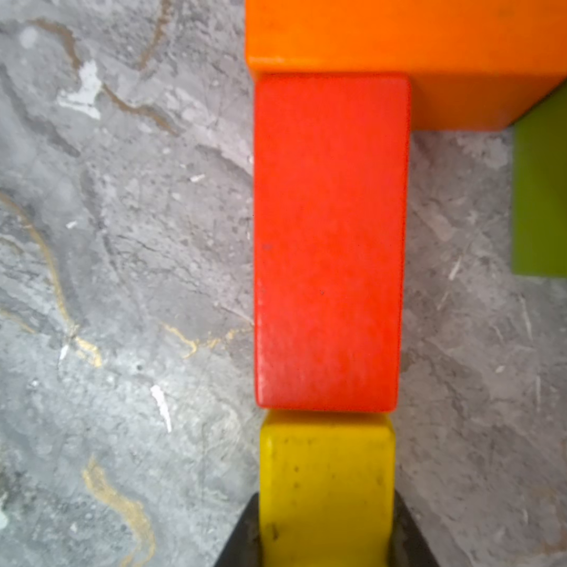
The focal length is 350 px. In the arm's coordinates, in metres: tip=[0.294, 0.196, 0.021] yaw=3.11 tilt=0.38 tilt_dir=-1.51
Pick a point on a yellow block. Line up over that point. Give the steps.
Yellow block: pixel (327, 454)
Spot straight below the gripper: (329, 512)
Offset right in the image ≈ 0.000 m
Offset up in the image ≈ 0.025 m
Image right, in the arm's axes = (cos(yaw), sin(yaw)) = (cos(3.11), sin(3.11)) = (-1.000, 0.032)
Image up, in the arm's axes = (-sin(yaw), cos(yaw)) = (-0.032, -1.000)
Move = offset right × image right + offset up × image up = 0.000 × (-1.000, 0.032) + 0.025 × (-0.032, -1.000) = (-0.001, -0.025) m
Goal = tip + move = (0.294, 0.196) + (-0.001, -0.025) = (0.293, 0.171) m
Length of the move = √((-0.001)² + (-0.025)²) = 0.025 m
Lined up already (within 0.02 m)? 0.025 ≥ 0.02, so no
